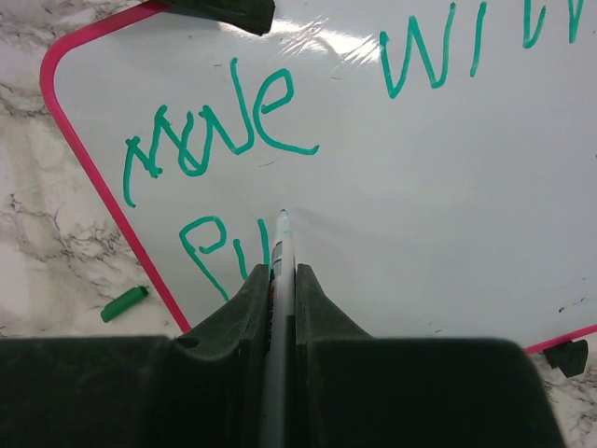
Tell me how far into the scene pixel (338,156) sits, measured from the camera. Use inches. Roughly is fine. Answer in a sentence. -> The image puts pixel (338,156) at a depth of 7 inches.
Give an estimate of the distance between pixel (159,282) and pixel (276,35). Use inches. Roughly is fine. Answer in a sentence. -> From pixel (159,282) to pixel (276,35) it is 6 inches.
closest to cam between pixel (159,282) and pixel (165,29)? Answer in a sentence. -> When pixel (159,282) and pixel (165,29) are compared by distance to the camera, the closer is pixel (165,29).
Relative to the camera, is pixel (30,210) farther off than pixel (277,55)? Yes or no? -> yes
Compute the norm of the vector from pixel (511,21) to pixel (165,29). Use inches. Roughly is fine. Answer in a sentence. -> The 3D distance between pixel (511,21) and pixel (165,29) comes to 6 inches.
